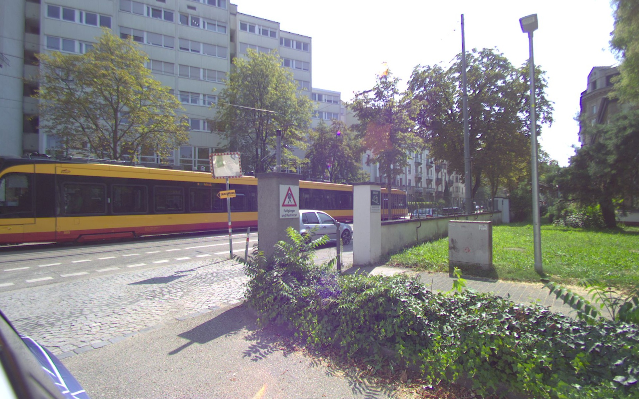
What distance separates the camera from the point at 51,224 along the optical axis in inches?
491

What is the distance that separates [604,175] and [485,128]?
15.8m

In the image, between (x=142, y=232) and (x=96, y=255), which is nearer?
(x=96, y=255)

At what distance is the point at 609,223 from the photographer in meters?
16.1

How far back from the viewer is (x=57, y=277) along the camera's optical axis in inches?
310

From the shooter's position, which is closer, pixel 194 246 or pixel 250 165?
pixel 194 246

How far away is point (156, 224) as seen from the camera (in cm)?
1542

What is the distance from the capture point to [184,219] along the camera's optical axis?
54.3 feet

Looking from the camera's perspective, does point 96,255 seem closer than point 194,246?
Yes

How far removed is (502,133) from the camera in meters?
27.1

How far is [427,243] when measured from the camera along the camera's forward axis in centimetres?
1045

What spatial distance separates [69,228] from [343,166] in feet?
98.3

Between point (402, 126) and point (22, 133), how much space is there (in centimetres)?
3522

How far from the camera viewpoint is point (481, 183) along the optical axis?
32637mm

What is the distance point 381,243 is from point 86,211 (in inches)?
469

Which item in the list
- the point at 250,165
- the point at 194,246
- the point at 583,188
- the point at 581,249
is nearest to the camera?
the point at 581,249

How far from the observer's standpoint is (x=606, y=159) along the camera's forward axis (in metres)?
15.0

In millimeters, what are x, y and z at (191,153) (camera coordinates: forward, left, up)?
(36016, 13342, 4715)

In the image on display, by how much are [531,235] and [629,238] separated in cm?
268

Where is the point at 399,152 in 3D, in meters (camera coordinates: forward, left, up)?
(18.77, -4.83, 2.52)

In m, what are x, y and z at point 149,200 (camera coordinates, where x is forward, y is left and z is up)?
(17.69, 8.77, -0.11)

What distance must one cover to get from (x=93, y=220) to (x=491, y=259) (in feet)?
46.5

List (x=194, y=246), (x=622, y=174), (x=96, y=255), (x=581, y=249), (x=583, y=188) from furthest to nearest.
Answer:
(x=583, y=188), (x=622, y=174), (x=194, y=246), (x=96, y=255), (x=581, y=249)
